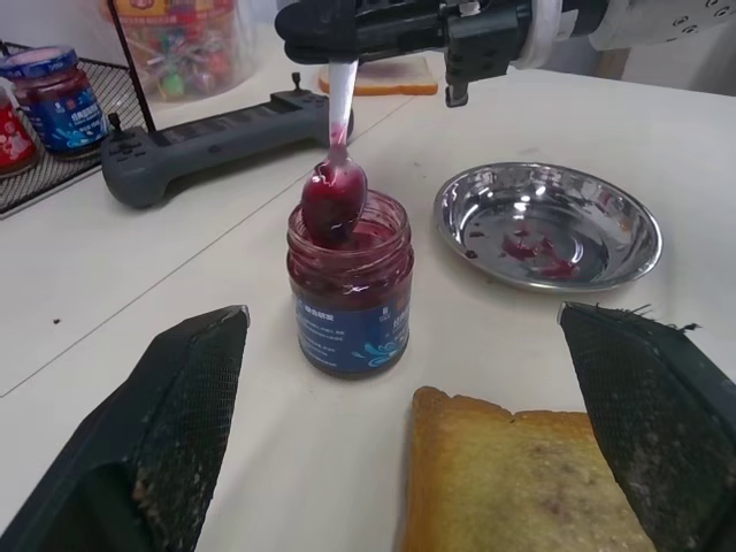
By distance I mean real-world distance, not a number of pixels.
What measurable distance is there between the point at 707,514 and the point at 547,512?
0.113 m

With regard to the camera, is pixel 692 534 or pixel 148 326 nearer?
pixel 692 534

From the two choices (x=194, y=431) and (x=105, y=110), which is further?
(x=105, y=110)

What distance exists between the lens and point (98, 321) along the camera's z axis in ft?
0.859

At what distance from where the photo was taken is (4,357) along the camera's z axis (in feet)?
0.798

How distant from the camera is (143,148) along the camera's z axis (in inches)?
13.82

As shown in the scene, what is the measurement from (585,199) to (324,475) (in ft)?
0.852

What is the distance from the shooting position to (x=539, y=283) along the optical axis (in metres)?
0.257

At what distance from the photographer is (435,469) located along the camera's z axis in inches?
6.80

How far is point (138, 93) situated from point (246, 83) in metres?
0.194

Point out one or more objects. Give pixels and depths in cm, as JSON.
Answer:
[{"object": "grey controller", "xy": [219, 135], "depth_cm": 36.7}]

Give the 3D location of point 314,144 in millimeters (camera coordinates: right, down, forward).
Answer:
(-53, -129, 435)

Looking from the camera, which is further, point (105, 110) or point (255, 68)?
point (255, 68)

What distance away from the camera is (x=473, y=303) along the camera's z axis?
0.885 ft

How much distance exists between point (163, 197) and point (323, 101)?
166 mm

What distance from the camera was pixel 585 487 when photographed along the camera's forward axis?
0.167 metres

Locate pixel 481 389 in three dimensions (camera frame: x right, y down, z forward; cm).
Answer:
(5.5, 5.5, 22.5)

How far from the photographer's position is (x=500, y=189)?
0.341 m
